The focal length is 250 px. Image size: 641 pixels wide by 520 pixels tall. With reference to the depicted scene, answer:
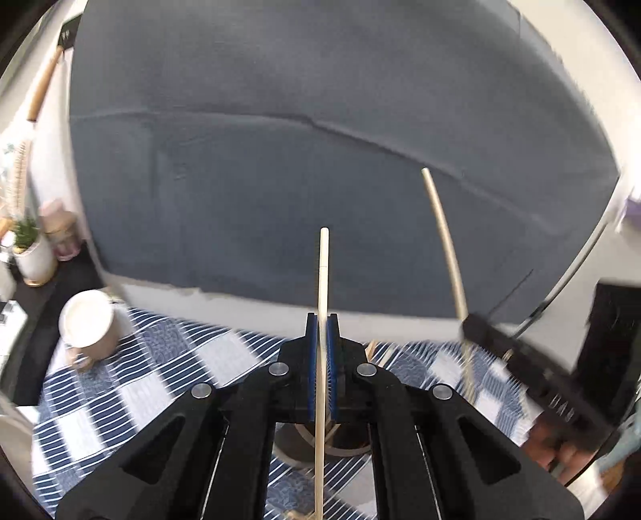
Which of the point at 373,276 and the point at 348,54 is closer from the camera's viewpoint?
the point at 348,54

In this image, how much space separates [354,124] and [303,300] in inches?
11.85

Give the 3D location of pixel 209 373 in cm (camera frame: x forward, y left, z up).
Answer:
(30.9, 16.1, -16.7)

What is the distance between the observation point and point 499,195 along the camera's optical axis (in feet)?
0.986

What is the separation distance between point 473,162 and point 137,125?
1.452 ft

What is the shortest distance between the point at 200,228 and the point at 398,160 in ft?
0.914

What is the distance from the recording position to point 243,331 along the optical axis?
0.380 metres

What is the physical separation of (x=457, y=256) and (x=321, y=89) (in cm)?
34.0

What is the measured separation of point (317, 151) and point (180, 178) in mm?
177

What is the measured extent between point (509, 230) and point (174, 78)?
554 millimetres

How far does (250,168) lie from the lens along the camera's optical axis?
26.9cm

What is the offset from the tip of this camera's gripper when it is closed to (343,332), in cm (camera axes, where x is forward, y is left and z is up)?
(31.4, -4.6, -10.0)

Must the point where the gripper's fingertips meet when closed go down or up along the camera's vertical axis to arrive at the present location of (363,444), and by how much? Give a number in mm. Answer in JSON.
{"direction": "down", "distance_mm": 120}

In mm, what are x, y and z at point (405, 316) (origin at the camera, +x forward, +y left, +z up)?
(494, -185, -121)

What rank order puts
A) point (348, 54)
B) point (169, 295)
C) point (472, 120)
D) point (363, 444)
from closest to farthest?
point (363, 444) → point (348, 54) → point (472, 120) → point (169, 295)

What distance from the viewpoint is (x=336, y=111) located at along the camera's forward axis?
0.755 feet

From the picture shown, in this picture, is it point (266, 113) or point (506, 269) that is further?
point (506, 269)

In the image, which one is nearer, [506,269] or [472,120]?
[472,120]

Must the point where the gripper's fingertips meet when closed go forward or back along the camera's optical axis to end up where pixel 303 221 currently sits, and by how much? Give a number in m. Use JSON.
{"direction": "forward", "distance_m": 0.193}

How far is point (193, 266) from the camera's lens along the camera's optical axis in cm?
36.6

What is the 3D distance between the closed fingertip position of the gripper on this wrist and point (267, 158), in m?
0.210

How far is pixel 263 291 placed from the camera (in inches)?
16.23

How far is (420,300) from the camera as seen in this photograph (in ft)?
1.504

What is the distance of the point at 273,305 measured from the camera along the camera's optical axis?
1.437 feet

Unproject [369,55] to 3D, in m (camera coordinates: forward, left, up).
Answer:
(0.187, -0.053, 0.215)

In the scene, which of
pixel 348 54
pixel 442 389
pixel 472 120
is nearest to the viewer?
pixel 442 389

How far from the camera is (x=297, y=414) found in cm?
6.3
